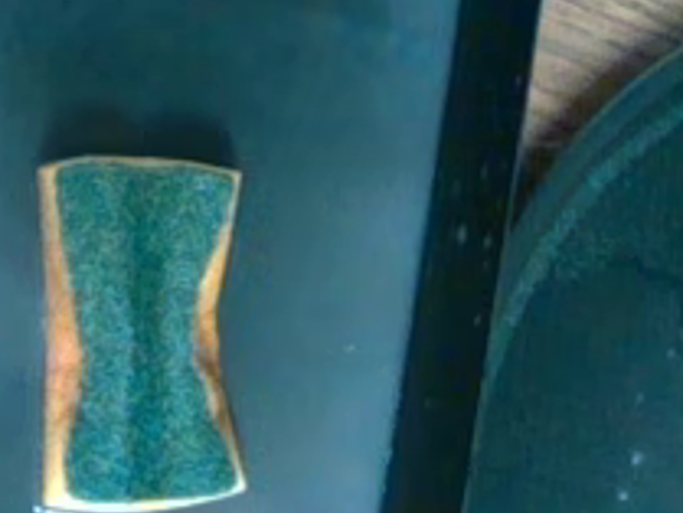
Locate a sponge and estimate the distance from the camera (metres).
column 142, row 328, 0.271 m
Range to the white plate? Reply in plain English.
I can't spot any white plate.
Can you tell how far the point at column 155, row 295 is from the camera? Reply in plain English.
It's 0.273 m away.
